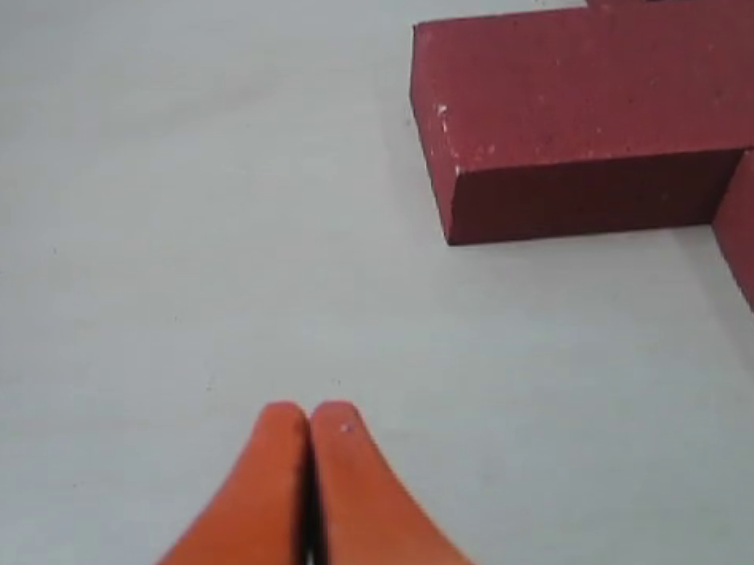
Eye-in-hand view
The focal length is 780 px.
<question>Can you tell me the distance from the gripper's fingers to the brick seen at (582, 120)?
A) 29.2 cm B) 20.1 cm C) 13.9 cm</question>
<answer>A</answer>
